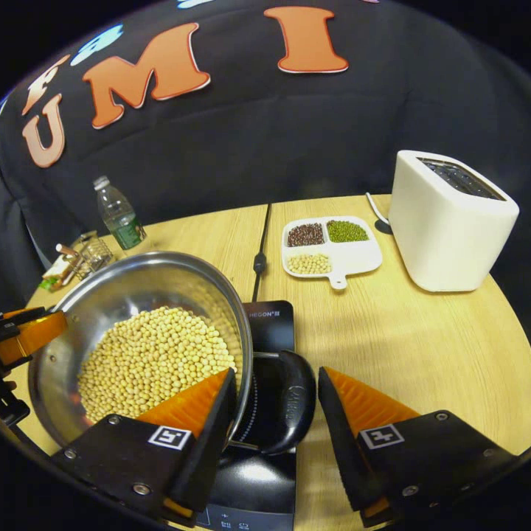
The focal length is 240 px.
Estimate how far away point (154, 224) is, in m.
0.661
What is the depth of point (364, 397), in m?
0.101
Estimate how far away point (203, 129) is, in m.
0.481
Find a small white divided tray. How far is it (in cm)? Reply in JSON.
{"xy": [355, 257], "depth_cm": 37.5}
